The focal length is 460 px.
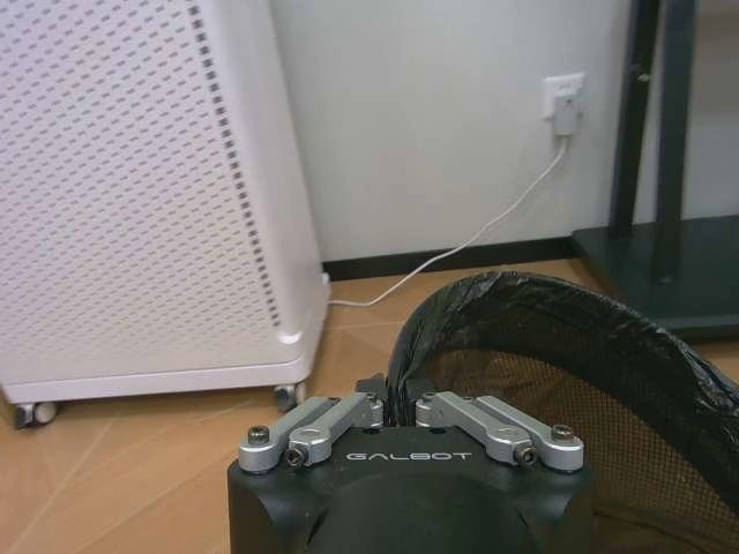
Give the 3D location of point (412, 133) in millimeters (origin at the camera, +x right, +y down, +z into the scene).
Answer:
(96, -348, 1039)

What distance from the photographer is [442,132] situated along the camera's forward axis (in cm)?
103.6

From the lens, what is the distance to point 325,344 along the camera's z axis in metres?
0.952

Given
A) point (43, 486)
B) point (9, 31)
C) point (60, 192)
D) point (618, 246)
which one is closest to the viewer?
point (9, 31)

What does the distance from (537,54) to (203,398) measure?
0.971 m

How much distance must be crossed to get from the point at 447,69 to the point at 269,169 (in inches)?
21.14

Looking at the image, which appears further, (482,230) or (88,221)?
(482,230)

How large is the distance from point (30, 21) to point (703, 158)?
127.1 centimetres

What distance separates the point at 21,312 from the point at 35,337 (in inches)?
1.93

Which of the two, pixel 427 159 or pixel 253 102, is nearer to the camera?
pixel 253 102

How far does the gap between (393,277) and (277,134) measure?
55.8 cm

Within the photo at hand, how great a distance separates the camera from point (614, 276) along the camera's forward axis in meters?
0.870

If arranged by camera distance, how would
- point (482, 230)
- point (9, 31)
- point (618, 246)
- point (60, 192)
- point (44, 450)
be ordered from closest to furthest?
point (9, 31) → point (60, 192) → point (44, 450) → point (618, 246) → point (482, 230)

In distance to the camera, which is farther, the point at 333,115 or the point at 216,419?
the point at 333,115

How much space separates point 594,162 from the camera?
1.047 m

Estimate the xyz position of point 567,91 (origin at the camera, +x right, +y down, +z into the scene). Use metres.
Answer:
(0.424, -0.416, 0.968)

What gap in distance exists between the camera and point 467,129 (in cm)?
103.0

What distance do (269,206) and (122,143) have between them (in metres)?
0.203

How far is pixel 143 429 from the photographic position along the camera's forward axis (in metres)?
0.783

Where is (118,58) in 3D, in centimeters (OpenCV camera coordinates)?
(-30.5, -27.4, 54.1)

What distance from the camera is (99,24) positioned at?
0.526 meters

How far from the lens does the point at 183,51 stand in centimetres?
53.5

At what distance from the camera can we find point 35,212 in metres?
0.639
